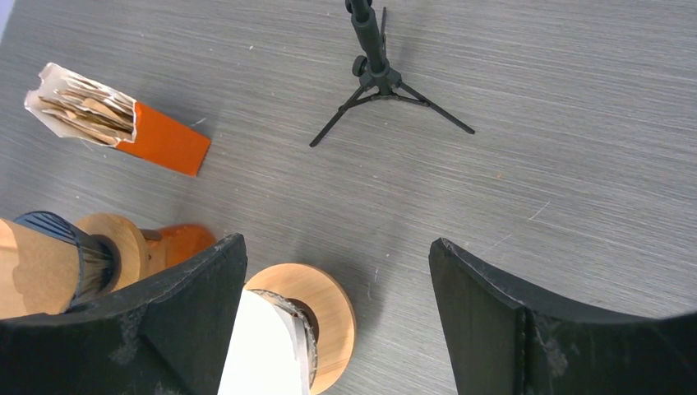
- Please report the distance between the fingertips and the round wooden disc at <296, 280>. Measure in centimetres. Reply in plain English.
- Distance from the fingertips to the round wooden disc at <296, 280>: 19.0 cm.
